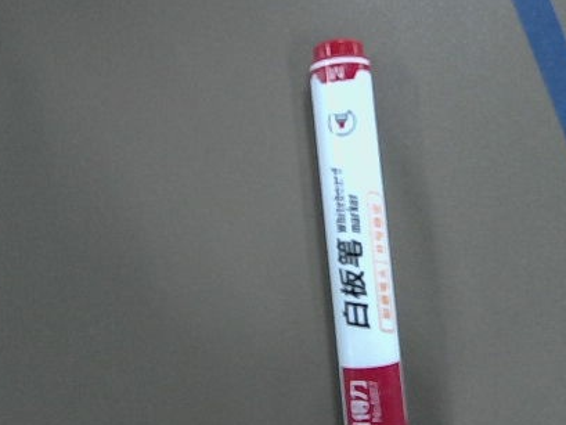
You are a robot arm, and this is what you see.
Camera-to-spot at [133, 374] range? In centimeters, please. 16.7 centimetres
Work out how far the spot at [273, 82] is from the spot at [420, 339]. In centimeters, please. 7.6 centimetres
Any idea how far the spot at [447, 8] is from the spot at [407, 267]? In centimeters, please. 6.9 centimetres
